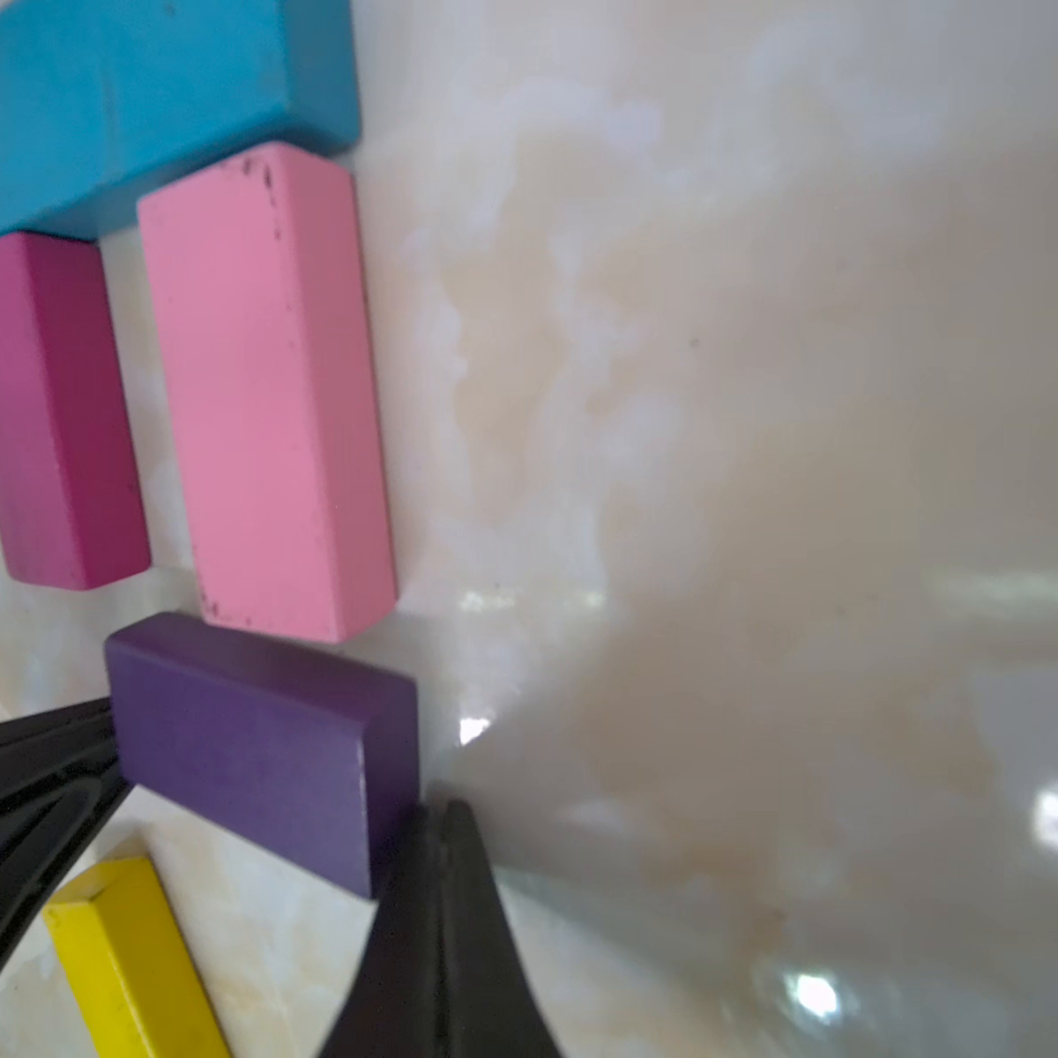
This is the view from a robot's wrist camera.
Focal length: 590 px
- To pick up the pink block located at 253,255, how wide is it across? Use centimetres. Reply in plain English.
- 3.0 cm
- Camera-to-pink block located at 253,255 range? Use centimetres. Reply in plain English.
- Approximately 7.5 cm.
